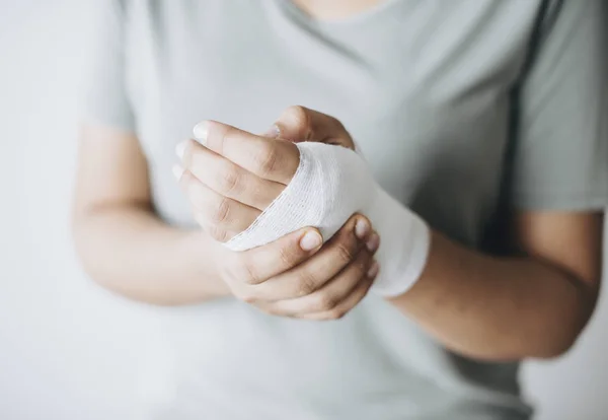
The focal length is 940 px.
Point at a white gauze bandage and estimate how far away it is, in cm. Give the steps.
Location: (334, 205)
Edges: (286, 187), (428, 250)
Size in pixels = sqrt((428 - 286)**2 + (250 - 187)**2) = 155 px
True size ~ 8.7 cm
Depth = focal length * true size / size in pixels = 940 * 8.7 / 155 = 52.8 cm
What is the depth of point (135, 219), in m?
0.672
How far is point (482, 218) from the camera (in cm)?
67.1
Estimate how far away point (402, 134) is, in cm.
61.5
